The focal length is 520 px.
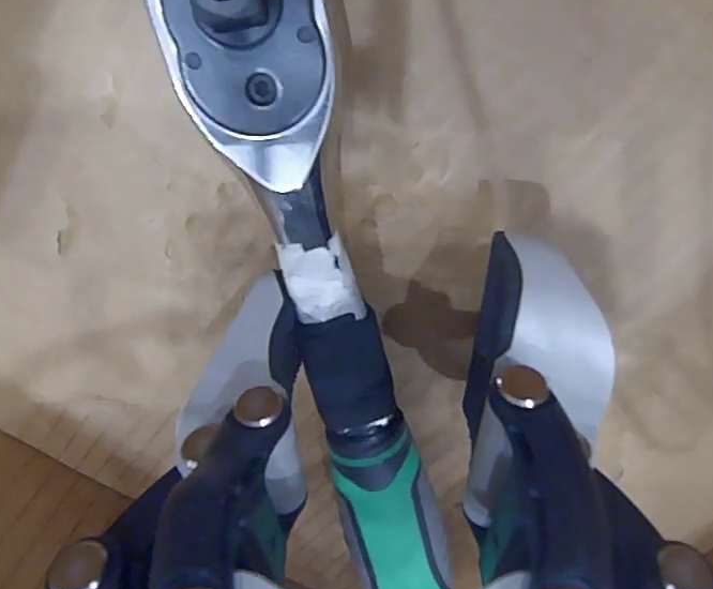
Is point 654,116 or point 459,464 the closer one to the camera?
point 654,116

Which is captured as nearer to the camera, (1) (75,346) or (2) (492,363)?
(2) (492,363)

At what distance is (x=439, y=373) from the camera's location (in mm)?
151

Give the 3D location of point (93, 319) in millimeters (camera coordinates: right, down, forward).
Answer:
(-72, 7, 151)

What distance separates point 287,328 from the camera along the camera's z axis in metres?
0.12

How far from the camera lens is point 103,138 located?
0.12 metres

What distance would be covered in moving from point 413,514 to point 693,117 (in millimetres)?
119

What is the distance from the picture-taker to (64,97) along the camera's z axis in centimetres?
12.1

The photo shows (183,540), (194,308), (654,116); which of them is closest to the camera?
(183,540)

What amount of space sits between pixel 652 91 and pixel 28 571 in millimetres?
208

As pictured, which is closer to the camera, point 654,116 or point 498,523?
point 498,523

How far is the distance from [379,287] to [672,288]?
79 mm

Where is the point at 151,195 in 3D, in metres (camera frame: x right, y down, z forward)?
(-0.050, -0.024, 0.131)

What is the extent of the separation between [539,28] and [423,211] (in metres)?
0.05

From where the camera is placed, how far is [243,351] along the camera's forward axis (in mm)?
105

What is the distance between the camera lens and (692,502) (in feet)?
0.56

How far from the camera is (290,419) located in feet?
0.29

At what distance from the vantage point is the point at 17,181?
5.21 inches

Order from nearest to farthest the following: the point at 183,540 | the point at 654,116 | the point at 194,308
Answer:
the point at 183,540
the point at 654,116
the point at 194,308

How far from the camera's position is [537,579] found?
63 mm

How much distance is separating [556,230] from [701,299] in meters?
0.05

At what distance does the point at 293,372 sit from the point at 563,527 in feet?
0.21

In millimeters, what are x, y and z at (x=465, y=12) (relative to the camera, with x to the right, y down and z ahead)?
(23, -60, 103)
